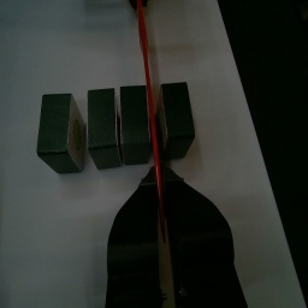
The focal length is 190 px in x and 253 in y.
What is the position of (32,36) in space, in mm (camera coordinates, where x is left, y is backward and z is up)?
(129, -192, 93)

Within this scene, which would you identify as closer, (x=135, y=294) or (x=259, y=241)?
(x=135, y=294)

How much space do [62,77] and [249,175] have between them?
0.620ft

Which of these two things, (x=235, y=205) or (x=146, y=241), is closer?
(x=146, y=241)

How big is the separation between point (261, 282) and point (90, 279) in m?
0.129

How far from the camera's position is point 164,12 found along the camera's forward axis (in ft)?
0.676

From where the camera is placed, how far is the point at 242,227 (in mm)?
149

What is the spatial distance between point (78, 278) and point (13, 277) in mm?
46

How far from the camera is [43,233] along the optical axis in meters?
0.143

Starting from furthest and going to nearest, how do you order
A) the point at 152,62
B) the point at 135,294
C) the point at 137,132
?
the point at 152,62, the point at 137,132, the point at 135,294

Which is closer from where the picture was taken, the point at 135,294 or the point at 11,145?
the point at 135,294

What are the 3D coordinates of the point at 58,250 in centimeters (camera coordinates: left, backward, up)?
(7.4, -14.0, -5.5)

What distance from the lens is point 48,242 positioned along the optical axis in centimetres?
14.1

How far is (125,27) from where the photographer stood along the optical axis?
199 millimetres

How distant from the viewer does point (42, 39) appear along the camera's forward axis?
0.192m

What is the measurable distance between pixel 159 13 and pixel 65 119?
14.2cm

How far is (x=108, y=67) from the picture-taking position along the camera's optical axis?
0.186 m

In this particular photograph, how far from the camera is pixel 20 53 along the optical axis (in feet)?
0.610

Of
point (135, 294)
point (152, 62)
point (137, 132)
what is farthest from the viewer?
point (152, 62)

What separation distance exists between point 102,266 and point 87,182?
0.052 m

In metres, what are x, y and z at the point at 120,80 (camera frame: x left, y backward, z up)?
(0.033, -0.183, 0.055)

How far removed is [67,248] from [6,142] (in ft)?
0.297

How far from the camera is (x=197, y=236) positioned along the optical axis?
7.4 cm
